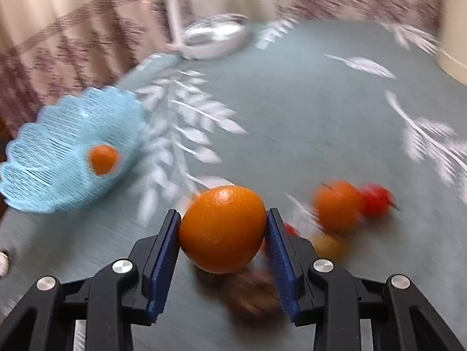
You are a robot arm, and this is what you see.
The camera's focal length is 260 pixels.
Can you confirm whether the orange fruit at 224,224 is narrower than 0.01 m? No
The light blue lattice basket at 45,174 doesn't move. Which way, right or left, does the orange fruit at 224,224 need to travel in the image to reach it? Left
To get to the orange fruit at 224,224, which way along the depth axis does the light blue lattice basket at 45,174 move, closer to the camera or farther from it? Closer
